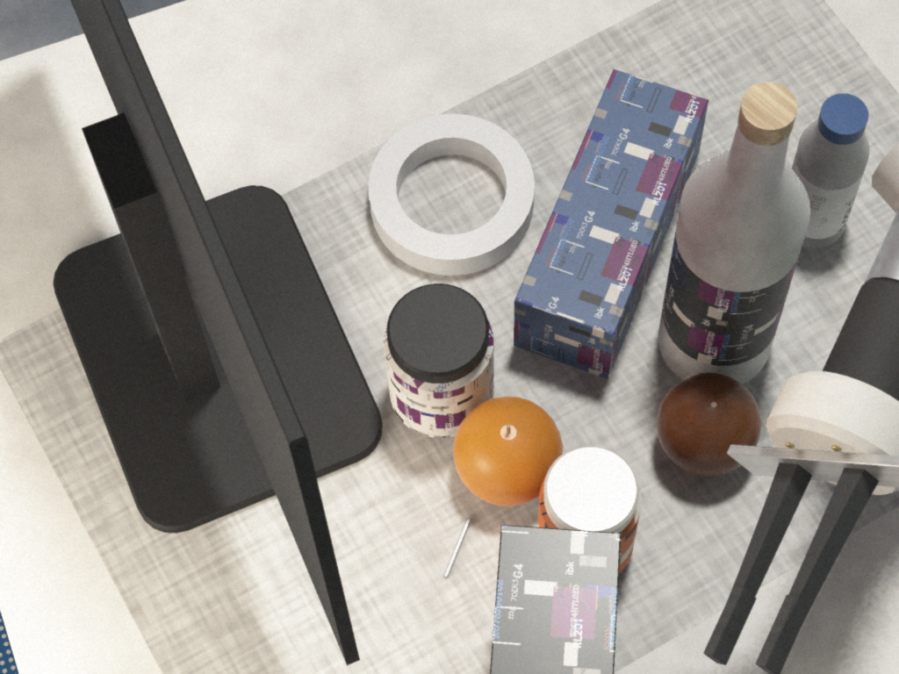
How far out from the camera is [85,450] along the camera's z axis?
1323 mm

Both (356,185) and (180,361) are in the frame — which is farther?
(356,185)

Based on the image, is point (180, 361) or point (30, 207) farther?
point (30, 207)

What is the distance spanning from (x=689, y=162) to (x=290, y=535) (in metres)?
0.37

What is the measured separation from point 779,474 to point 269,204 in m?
0.48

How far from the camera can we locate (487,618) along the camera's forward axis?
1269 millimetres

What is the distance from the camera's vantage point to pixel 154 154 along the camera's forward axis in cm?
96.7

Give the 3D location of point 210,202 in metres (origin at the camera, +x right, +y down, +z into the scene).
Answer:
(-0.166, -0.093, 1.387)

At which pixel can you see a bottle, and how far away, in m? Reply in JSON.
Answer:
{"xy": [736, 246], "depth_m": 1.153}

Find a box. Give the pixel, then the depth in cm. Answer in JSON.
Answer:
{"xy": [609, 224], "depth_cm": 130.3}

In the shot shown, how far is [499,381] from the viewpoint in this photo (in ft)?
4.39

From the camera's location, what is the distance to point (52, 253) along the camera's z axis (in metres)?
1.39

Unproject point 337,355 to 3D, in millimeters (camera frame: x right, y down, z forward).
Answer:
(-75, 13, 1336)

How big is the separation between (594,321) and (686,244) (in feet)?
0.36

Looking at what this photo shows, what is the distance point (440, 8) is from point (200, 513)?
1.383 ft

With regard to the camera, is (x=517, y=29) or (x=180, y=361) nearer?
(x=180, y=361)

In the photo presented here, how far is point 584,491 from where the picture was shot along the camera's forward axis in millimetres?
1196

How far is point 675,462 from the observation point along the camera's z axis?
1.28m

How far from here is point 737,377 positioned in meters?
1.32
